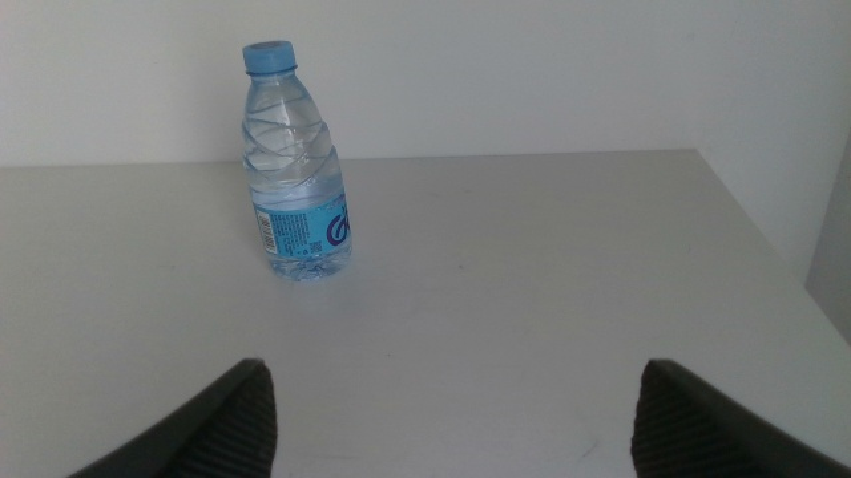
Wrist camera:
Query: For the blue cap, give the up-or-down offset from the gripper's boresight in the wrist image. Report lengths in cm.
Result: up by 5.3
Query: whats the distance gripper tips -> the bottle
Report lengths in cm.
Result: 28.9
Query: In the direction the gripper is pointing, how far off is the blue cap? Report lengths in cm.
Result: 27.4
